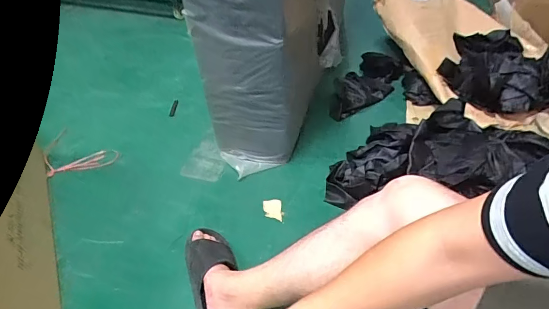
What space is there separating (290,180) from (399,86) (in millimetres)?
513

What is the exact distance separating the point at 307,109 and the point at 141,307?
0.78 meters

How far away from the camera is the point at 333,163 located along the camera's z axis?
1162 millimetres

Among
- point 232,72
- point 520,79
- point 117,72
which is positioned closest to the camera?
point 232,72

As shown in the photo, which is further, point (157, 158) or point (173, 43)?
point (173, 43)

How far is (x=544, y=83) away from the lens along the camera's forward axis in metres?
1.12

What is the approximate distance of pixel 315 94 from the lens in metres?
1.26

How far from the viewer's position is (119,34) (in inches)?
69.79

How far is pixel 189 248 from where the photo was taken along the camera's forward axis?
88.8 centimetres

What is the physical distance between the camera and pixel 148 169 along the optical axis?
1173 mm

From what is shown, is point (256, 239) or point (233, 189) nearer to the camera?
point (256, 239)

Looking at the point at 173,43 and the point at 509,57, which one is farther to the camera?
the point at 173,43

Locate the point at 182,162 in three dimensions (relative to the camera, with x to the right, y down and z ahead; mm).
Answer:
(-296, 24, 1195)

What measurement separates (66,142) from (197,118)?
0.46 metres

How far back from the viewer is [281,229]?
1023 millimetres

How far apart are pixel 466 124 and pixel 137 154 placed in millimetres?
1028

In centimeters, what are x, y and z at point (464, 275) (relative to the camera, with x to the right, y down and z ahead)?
(19.7, 12.5, 38.3)

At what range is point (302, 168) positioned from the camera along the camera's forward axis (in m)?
1.18

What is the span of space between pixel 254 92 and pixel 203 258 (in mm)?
438

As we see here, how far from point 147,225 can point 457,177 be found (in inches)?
35.40

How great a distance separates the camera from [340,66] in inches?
50.42

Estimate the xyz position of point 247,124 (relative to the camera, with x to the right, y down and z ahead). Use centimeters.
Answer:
(-7.8, -8.8, 107.8)

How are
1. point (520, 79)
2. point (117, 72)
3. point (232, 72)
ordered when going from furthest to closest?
1. point (117, 72)
2. point (520, 79)
3. point (232, 72)
